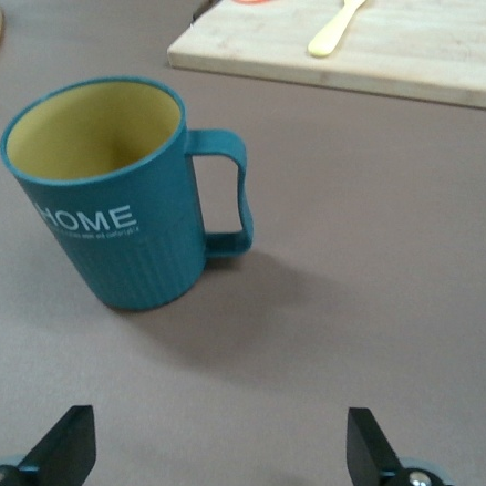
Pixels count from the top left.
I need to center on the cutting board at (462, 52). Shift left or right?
right

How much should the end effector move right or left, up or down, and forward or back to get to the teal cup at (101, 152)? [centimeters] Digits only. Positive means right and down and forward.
[-7.3, -12.2, 8.8]

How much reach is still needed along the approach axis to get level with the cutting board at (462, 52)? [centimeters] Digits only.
21.8

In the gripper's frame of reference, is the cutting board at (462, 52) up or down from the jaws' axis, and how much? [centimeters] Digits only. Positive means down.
-22.9

